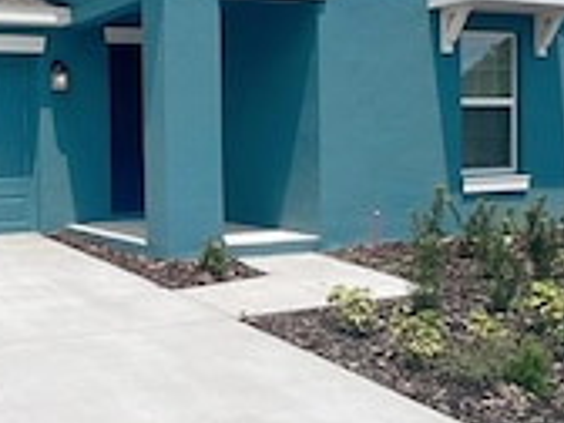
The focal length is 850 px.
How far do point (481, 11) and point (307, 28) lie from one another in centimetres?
245

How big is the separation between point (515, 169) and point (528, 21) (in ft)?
5.95

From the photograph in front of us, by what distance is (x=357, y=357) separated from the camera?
578 centimetres

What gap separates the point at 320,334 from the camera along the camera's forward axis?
6274mm

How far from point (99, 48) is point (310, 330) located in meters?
5.68

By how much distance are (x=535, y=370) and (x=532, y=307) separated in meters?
1.75

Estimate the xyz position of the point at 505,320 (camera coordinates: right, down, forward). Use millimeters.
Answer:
(1481, 773, 6792)

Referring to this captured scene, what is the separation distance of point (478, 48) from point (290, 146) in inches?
111

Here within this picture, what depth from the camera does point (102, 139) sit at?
10601mm

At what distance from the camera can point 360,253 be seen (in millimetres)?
9507

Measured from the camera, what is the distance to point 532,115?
11613 millimetres

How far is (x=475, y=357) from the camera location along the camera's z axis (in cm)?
559

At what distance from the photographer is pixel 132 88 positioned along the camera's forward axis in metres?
11.4

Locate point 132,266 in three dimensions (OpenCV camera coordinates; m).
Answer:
(-1.53, 0.55, 8.33)

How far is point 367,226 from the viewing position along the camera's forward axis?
9956mm

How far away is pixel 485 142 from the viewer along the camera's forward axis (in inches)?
449

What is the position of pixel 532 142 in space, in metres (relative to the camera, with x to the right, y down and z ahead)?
(2.86, -0.88, 11.62)

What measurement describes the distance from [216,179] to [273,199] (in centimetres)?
152
